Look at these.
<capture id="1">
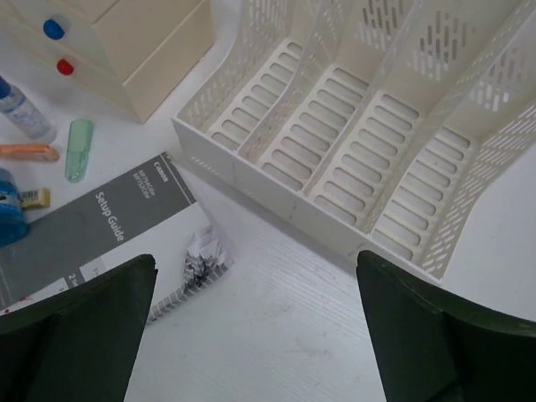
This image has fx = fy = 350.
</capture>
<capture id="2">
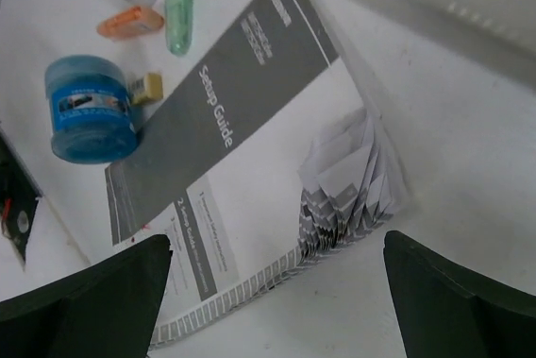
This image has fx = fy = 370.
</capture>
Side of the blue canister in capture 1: left.
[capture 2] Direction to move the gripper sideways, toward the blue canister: left.
